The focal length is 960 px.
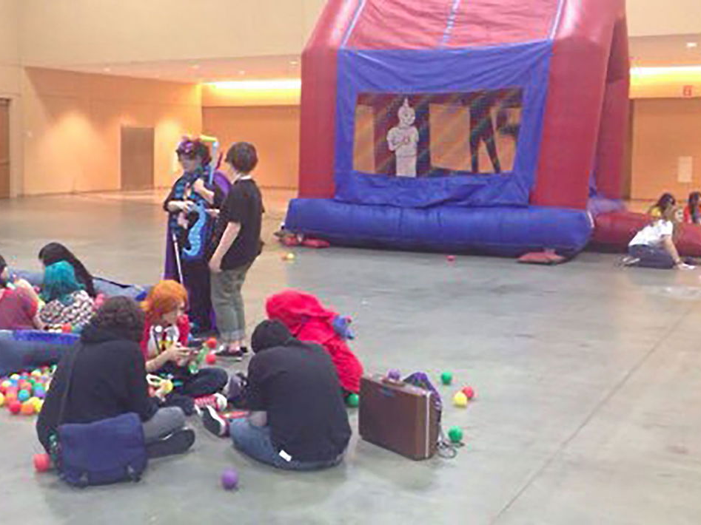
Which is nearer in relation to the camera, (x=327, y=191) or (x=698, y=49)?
(x=327, y=191)

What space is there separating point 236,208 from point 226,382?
4.69 ft

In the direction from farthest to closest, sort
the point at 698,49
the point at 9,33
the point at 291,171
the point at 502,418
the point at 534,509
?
the point at 291,171, the point at 9,33, the point at 698,49, the point at 502,418, the point at 534,509

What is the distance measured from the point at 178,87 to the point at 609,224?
18860 mm

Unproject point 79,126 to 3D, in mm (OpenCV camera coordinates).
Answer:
(-7426, -3744, 26114)

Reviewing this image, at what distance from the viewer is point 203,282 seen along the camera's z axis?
7.38 meters

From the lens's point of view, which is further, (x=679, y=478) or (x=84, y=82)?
(x=84, y=82)

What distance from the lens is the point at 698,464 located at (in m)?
4.73

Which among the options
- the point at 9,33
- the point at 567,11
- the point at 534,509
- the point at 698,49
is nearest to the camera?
the point at 534,509

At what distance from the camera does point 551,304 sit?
9405mm

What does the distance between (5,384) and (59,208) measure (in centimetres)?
1585

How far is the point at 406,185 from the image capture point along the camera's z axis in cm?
1363

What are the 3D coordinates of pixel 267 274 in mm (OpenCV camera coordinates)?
(-955, 141, 11037)

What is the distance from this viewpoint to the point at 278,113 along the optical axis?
30.1 meters

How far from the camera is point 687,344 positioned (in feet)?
24.6

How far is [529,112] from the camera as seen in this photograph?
1273 cm

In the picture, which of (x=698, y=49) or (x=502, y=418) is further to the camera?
(x=698, y=49)

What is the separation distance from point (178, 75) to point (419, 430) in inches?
929

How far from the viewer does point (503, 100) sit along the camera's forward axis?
1306cm

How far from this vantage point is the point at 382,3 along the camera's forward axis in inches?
574

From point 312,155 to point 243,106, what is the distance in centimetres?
1648

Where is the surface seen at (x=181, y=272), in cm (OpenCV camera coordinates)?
(-131, 8, 739)

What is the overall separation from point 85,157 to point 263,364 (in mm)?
23317
